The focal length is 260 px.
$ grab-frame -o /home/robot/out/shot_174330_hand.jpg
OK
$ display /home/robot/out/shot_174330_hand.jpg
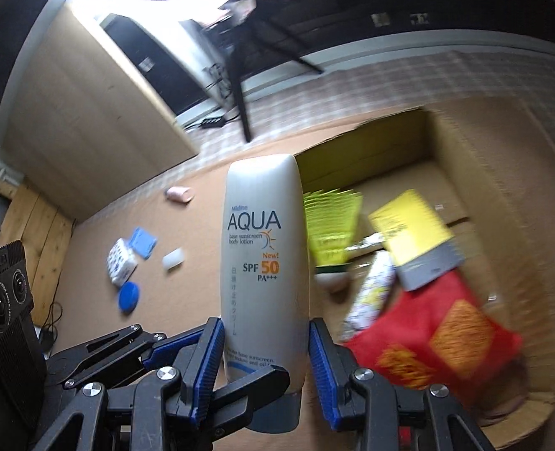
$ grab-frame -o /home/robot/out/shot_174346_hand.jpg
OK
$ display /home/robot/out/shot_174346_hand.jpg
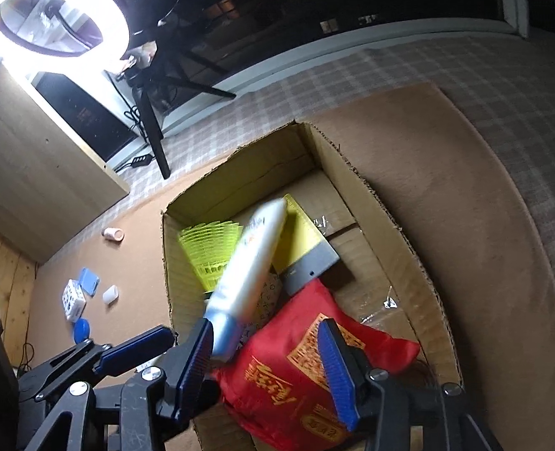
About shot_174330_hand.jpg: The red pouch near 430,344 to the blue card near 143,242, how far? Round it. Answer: It comes to 17 in.
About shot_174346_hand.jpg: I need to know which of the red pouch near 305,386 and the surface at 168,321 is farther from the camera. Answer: The surface at 168,321 is farther.
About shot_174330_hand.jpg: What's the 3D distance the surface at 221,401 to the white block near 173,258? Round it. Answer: Around 11 in, point to point.
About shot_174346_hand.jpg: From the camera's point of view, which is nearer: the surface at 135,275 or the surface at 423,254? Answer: The surface at 423,254.
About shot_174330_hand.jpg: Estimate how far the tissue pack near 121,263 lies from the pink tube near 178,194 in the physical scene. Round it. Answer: Straight line: 6 in.
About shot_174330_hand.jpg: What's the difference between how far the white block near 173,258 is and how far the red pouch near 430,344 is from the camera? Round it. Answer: Looks like 8 in.
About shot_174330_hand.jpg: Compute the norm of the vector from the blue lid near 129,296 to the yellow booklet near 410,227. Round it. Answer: Somewhere around 15 in.
